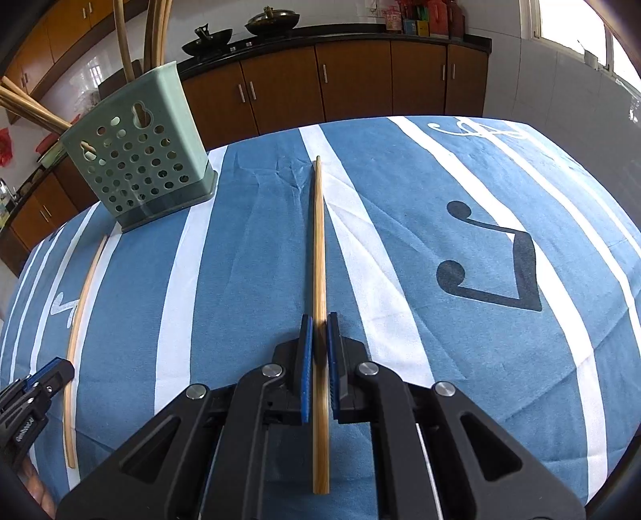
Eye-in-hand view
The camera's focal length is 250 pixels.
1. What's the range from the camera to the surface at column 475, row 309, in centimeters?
About 12.4 centimeters.
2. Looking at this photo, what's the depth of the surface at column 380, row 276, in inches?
About 5.8 inches.
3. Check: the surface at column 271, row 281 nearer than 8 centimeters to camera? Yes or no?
No.
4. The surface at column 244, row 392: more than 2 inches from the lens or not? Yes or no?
Yes.
